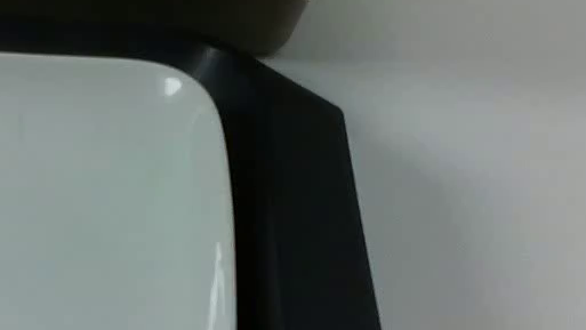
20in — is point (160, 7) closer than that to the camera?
yes
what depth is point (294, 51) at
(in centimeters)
approx. 42.6cm
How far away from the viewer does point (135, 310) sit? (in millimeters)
approx. 283mm
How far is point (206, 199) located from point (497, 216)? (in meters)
approx. 0.110m
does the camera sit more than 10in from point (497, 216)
yes
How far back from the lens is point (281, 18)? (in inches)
approx. 16.0in
